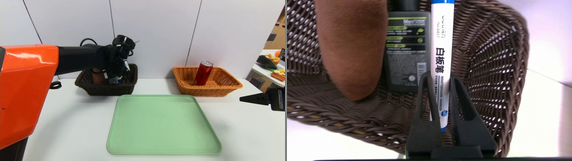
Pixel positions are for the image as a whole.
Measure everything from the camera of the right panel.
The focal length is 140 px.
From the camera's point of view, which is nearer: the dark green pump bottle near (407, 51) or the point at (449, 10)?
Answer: Closer: the point at (449, 10)
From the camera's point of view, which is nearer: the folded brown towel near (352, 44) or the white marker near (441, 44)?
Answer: Closer: the white marker
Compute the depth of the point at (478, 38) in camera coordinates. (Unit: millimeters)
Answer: Maybe 230mm.
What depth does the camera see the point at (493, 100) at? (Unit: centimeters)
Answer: It's roughly 18cm from the lens.
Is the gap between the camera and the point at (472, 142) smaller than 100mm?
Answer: Yep
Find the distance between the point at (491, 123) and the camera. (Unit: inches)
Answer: Roughly 7in.
